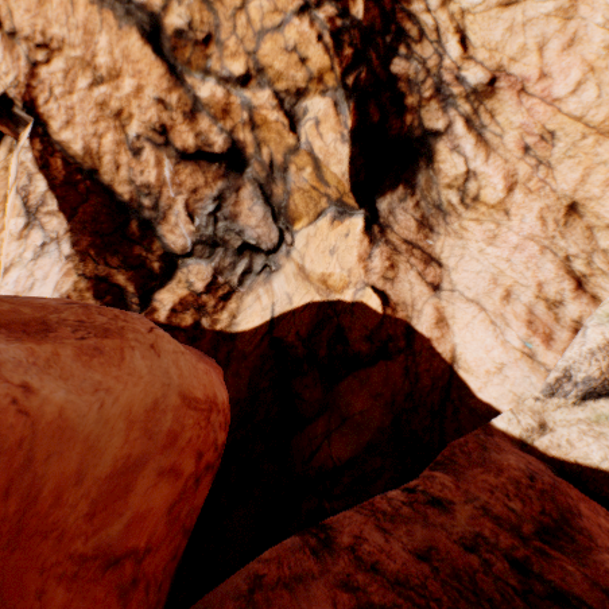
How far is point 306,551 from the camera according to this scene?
264 inches

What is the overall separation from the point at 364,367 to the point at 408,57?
9.02 m

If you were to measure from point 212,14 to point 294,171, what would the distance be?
5039mm

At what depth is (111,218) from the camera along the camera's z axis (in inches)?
604

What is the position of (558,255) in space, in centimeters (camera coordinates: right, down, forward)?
(669, -132, 1116)

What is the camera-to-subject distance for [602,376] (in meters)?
8.39

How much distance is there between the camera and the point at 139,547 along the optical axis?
515 centimetres

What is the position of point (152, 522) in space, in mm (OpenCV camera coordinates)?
(-1834, 2625, 5430)

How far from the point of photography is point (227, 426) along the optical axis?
7.70 m

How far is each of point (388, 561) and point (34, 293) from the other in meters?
13.2

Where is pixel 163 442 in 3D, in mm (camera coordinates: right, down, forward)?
(-1767, 1723, 5574)

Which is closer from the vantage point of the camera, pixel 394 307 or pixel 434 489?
pixel 434 489

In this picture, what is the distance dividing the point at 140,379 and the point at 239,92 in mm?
10643

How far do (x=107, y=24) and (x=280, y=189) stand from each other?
7.44 metres

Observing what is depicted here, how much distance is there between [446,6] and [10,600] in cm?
1609

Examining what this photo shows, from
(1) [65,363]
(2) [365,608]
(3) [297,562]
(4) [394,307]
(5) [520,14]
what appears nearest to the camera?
(1) [65,363]

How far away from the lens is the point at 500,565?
18.4 ft

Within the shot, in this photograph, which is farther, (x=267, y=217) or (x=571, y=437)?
(x=267, y=217)

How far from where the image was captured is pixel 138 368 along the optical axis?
5.44m

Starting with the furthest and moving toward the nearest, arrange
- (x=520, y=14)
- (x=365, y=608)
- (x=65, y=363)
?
(x=520, y=14) → (x=365, y=608) → (x=65, y=363)

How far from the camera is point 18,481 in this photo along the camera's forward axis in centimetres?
349

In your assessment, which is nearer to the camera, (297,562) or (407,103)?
(297,562)

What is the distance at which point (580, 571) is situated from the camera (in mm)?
5217
